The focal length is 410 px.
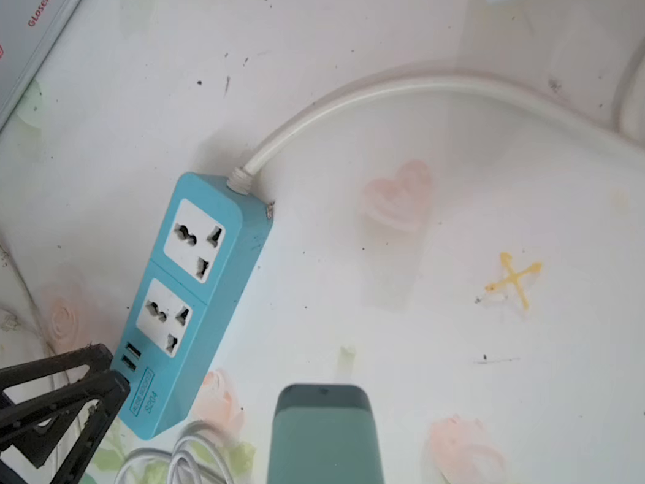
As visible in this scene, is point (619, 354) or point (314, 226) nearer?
point (619, 354)

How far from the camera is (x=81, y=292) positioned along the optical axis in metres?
0.322

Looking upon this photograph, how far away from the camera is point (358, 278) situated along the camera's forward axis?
0.753 feet

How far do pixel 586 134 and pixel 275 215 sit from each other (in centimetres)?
16.1

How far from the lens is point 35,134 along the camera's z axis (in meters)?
0.334

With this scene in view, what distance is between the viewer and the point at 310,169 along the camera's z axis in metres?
0.239

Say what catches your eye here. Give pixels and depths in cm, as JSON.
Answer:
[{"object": "table", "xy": [576, 403], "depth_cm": 18.9}, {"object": "blue power strip", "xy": [192, 302], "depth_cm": 23.8}, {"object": "teal charging adapter", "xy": [324, 452], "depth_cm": 9.2}]

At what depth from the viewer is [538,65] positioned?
0.629 feet

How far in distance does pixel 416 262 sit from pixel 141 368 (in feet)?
0.595

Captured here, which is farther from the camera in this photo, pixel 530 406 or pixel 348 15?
pixel 348 15

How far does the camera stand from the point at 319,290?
0.240m

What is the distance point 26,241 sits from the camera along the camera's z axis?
0.345m

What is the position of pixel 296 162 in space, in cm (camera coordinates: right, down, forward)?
(-1.5, -4.2, 24.3)

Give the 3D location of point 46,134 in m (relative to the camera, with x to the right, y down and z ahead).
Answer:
(-0.215, -0.077, 0.328)

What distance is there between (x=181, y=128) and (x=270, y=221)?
0.291 feet

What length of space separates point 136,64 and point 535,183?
25.8 centimetres

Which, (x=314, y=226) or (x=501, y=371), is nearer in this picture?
(x=501, y=371)

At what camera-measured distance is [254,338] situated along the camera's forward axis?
25.9cm
